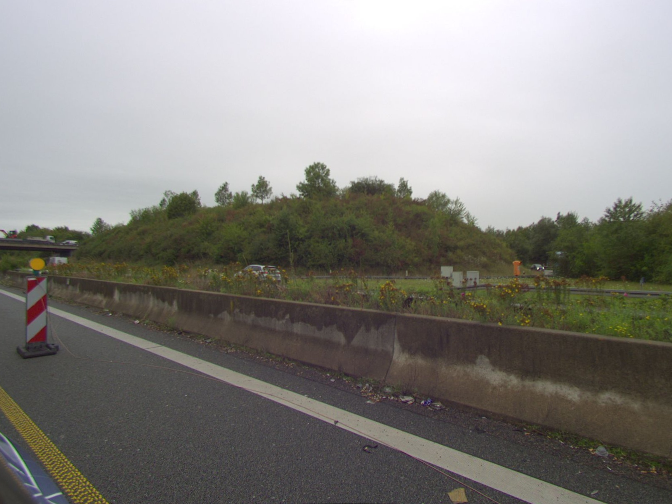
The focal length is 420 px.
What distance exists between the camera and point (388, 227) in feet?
204

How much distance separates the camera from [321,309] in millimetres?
5653

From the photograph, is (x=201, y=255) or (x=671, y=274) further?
(x=201, y=255)

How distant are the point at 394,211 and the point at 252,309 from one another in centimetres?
6431

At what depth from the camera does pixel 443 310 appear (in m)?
4.90

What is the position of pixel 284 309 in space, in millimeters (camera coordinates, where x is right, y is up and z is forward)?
(-761, -830, 6286)

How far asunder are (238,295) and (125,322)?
3.72 meters

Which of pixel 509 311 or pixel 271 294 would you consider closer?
pixel 509 311

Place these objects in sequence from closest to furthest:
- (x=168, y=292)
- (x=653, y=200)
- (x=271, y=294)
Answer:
(x=271, y=294), (x=168, y=292), (x=653, y=200)

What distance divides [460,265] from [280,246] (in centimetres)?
2712

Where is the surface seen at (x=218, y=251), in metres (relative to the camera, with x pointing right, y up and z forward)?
(-17.66, 0.13, 63.72)

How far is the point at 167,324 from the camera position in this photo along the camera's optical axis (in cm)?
886

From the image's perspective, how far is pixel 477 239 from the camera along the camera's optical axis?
6795cm

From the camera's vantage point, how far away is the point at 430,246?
62934mm

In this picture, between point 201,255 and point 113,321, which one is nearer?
point 113,321

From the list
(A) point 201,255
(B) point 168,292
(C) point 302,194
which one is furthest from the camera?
(C) point 302,194

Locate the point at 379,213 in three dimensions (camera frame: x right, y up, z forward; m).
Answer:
(7.11, 6.26, 68.83)

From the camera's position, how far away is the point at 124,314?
1084cm

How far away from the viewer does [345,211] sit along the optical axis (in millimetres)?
68883

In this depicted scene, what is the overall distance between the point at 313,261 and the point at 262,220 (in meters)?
12.9

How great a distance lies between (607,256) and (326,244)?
1328 inches

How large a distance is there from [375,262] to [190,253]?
1210 inches

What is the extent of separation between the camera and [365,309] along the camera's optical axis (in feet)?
21.4
